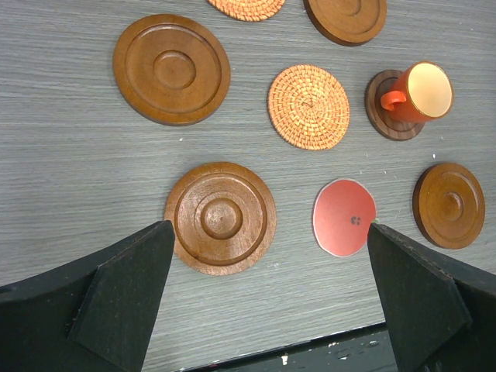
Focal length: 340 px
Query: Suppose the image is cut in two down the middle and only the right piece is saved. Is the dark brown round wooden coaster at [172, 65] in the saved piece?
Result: no
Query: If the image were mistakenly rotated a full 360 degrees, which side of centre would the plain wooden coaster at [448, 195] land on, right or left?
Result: right
